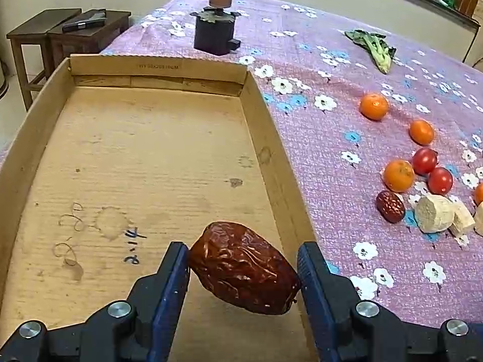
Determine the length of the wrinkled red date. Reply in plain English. I'd say 4.3 cm.
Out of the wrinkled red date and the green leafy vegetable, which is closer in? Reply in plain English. Looks like the wrinkled red date.
